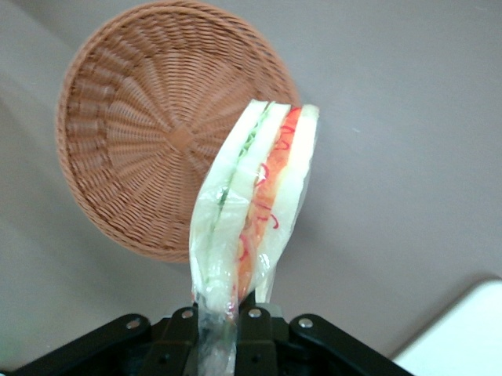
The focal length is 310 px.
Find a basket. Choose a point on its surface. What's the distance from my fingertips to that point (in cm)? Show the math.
Where the fingertips would meet: at (230, 289), depth ≈ 16.3 cm
Basket: at (159, 85), depth ≈ 38.2 cm
Forward = object depth − fingertip depth = 38.2 − 16.3 = 21.9 cm
Right of the fingertips ≈ -10.6 cm
Down from the fingertips ≈ -18.7 cm
Straight-line distance = √(forward² + right² + down²) = √(21.9² + (-10.6)² + (-18.7)²) = 30.7 cm
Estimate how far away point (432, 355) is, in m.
0.395
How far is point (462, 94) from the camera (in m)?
0.349
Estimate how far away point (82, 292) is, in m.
0.454
